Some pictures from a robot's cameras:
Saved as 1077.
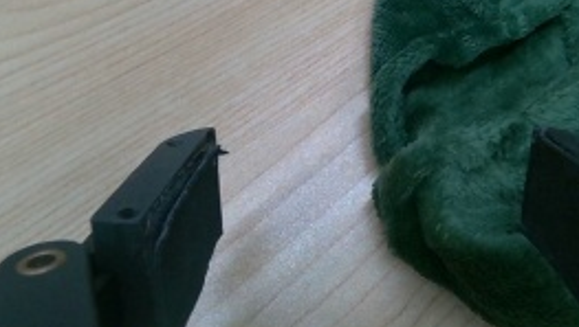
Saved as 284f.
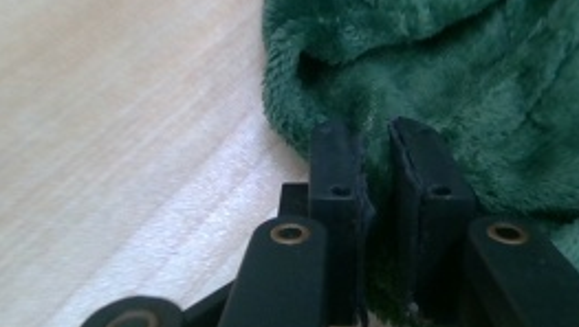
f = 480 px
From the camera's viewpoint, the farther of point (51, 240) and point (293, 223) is point (51, 240).
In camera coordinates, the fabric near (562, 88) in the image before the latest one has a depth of 14 cm.
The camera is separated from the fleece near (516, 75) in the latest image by 11 cm.
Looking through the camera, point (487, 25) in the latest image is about 11 cm away.
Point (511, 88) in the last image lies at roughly 11 cm from the camera.
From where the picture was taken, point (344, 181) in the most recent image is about 8 cm away.
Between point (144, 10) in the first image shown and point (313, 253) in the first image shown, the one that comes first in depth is point (313, 253) in the first image shown.
